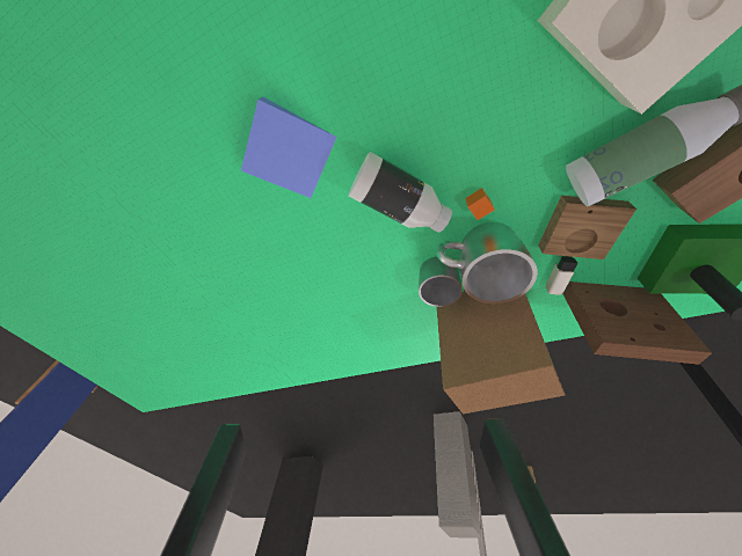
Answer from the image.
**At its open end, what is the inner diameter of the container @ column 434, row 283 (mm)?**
52

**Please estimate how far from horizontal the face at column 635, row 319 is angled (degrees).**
90

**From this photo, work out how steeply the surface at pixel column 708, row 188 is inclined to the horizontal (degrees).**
0

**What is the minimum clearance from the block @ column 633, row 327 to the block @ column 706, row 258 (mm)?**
15

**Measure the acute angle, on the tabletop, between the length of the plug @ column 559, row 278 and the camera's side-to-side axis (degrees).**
90

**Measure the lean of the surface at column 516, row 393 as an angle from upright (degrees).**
90

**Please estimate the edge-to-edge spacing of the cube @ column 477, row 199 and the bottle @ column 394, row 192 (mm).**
18

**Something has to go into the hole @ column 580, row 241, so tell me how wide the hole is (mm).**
35

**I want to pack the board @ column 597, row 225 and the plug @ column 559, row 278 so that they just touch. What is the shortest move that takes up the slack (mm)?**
10

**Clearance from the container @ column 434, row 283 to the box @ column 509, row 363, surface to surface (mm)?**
23

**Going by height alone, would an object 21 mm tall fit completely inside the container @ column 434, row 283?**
yes

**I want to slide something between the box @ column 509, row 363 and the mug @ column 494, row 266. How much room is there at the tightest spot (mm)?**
22

